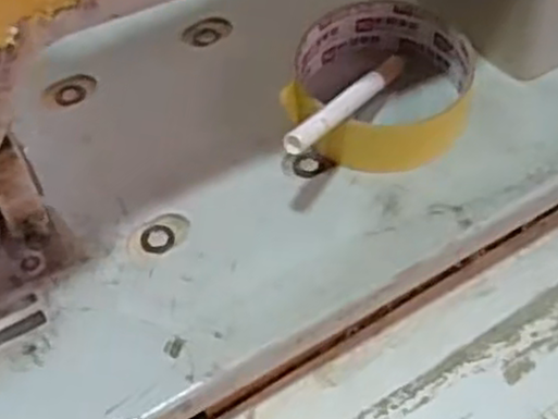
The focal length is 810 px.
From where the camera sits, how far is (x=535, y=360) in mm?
364

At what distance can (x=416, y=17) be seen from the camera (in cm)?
38.4

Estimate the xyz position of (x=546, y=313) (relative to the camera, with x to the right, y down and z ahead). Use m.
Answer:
(0.124, 0.048, 0.377)

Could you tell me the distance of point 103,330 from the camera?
319 millimetres

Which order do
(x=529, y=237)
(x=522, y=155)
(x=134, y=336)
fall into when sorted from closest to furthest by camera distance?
(x=134, y=336), (x=522, y=155), (x=529, y=237)

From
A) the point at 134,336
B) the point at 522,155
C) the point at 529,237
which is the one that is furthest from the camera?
the point at 529,237

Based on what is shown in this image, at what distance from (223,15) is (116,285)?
0.165 metres

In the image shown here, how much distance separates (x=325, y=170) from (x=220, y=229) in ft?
0.181

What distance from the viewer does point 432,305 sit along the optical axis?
0.381 metres

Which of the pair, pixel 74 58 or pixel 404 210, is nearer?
pixel 404 210

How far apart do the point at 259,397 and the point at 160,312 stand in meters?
0.066

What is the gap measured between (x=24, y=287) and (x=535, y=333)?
225mm

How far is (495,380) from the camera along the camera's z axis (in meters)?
0.359

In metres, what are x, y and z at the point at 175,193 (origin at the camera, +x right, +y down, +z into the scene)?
(-0.046, -0.007, 0.361)

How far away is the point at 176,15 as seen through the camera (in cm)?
42.2

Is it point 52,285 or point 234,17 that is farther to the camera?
point 234,17

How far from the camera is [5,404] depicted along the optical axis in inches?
11.98

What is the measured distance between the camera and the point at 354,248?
338mm

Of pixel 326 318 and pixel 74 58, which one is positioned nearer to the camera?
pixel 326 318

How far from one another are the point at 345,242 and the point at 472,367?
3.32 inches

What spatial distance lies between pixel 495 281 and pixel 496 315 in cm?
1.8

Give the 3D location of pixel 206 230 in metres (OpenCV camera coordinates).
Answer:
(-0.031, 0.009, 0.345)

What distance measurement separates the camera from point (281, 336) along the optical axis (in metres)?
0.318
